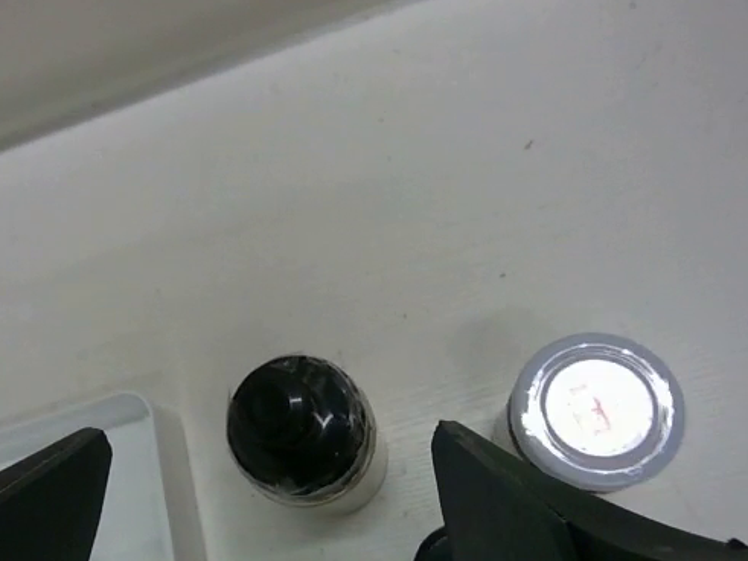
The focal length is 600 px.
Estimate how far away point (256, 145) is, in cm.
41.9
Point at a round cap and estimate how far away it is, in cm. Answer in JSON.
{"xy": [596, 403], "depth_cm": 22.8}
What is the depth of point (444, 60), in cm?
40.5
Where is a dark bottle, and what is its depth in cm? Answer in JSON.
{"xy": [305, 441], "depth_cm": 22.6}
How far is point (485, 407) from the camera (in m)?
0.33
